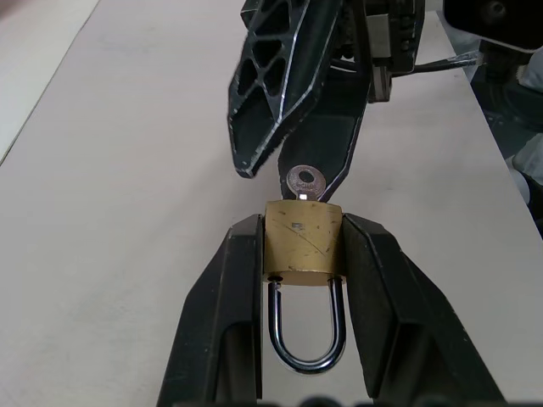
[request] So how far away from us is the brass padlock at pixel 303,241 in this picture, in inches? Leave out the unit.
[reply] 3.4
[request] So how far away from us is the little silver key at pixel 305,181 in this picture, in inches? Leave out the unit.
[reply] 4.0
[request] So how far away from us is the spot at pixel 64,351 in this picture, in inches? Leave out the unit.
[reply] 7.0
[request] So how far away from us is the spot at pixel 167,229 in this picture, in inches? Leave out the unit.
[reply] 8.6
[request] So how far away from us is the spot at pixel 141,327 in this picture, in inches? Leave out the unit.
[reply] 7.2
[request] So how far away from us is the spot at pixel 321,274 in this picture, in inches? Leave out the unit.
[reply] 3.4
